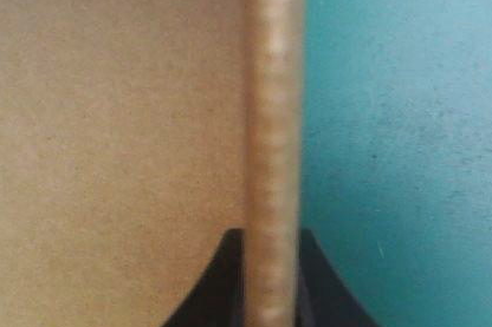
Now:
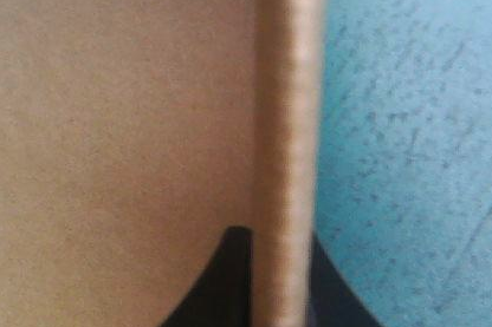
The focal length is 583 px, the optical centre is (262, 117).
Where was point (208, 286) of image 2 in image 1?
on the gripper
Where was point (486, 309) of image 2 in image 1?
hidden
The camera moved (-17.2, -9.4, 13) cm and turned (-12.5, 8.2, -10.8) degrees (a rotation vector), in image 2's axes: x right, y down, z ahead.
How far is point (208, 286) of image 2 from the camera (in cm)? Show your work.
Match in image 1: it moves with the camera, so can't triangulate
Depth by eye ≈ 9.3 cm
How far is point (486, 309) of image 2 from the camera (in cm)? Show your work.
Match in image 1: hidden, so can't triangulate
Depth by eye ≈ 25.1 cm
